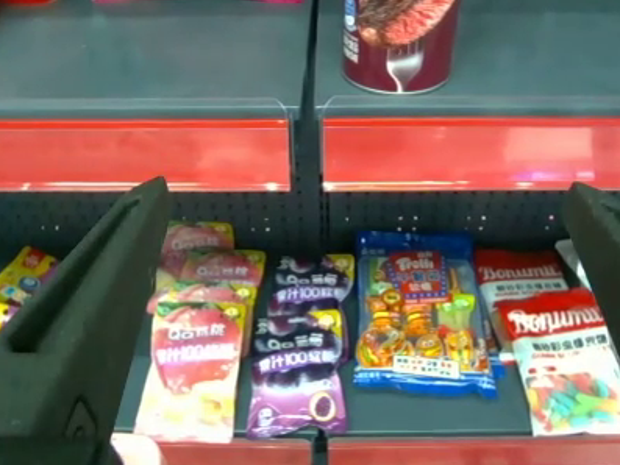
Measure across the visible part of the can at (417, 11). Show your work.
Actual size ≈ 6.0 cm
Edges: (344, 11), (458, 12)
Size in the image = √((458 - 344)² + (12 - 11)²) = 114 px
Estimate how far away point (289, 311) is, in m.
0.657
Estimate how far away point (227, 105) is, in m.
0.267
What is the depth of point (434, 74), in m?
0.276
